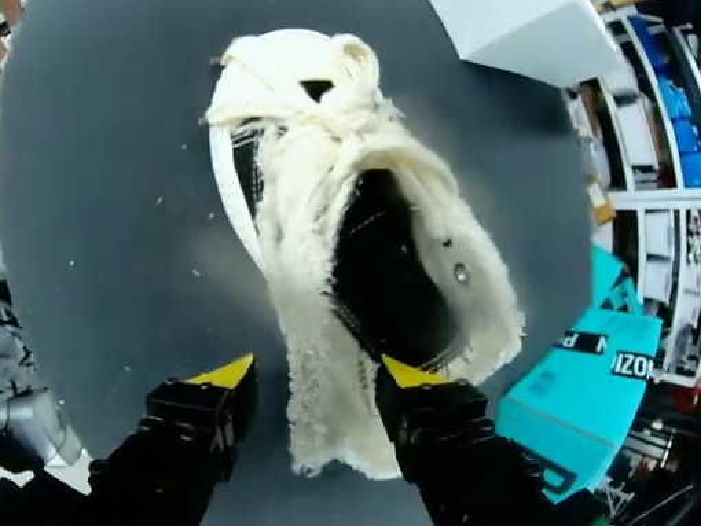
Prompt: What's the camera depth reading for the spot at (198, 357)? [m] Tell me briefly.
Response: Close to 0.142m.

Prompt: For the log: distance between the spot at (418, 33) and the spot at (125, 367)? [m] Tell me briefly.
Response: I'd say 0.334m.

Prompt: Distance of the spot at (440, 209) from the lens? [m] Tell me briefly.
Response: 0.103m from the camera.

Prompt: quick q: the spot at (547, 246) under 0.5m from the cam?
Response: Yep

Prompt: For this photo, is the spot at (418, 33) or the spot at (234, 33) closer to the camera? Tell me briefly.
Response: The spot at (234, 33) is nearer the lens.

